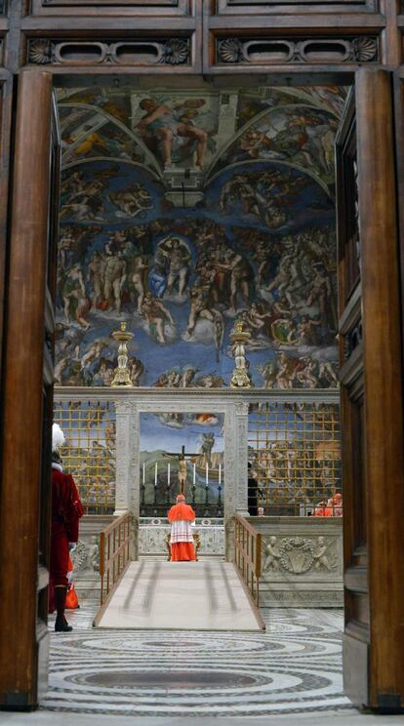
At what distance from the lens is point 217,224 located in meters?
25.5

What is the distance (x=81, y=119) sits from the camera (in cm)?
2297

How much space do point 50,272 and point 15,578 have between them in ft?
6.30

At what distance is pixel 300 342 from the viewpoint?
2470 cm

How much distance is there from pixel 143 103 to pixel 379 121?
17.8m

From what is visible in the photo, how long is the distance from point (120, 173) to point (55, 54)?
65.9ft

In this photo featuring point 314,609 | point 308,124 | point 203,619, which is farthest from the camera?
point 308,124

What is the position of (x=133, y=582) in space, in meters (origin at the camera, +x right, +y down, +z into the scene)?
(-0.96, 3.06, 13.71)

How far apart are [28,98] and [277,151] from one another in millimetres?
19983

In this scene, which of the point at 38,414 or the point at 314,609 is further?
the point at 314,609

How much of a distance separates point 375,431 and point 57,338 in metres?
19.9

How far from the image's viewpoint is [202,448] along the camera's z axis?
2489cm

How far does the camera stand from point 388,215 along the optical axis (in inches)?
206

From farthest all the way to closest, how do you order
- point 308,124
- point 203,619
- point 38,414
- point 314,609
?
point 308,124
point 314,609
point 203,619
point 38,414

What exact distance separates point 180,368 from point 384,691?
20085mm

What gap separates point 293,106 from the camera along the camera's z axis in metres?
22.3

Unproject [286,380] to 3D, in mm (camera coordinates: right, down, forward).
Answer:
(2116, 428, 24625)

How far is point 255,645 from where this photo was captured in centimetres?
905

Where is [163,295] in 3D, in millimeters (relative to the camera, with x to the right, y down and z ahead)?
(-986, -1736, 25141)

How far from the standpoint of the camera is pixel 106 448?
1619 cm

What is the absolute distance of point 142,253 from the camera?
25.2m

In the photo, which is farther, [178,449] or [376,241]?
[178,449]

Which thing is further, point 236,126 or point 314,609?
point 236,126
